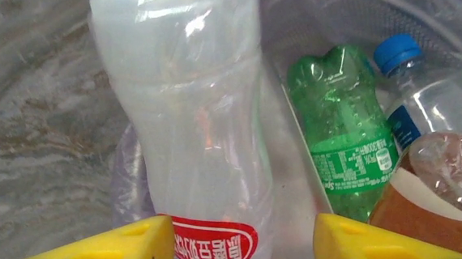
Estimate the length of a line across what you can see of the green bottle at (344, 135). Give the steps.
Real size ~ 5.8 cm
Edges: (309, 148), (386, 120)
Size in pixels = sqrt((386 - 309)**2 + (148 - 120)**2) = 82 px
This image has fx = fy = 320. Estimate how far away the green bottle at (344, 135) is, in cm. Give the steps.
Distance = focal length * real size / size in pixels = 320 * 5.8 / 82 = 22.6 cm
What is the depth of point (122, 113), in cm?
43.8
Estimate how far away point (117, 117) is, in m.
0.43
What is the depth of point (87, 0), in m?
0.47
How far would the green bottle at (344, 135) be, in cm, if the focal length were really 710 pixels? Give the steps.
Distance = focal length * real size / size in pixels = 710 * 5.8 / 82 = 50.2 cm
